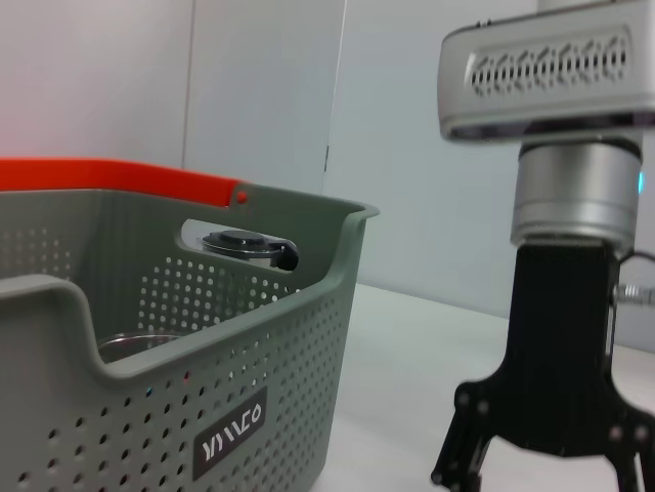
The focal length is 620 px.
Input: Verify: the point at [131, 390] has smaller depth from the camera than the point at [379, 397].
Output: Yes
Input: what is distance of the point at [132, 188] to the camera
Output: 51.2 cm
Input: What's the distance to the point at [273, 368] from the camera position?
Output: 31.2 cm
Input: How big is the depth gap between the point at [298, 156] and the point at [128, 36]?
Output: 34.0 cm
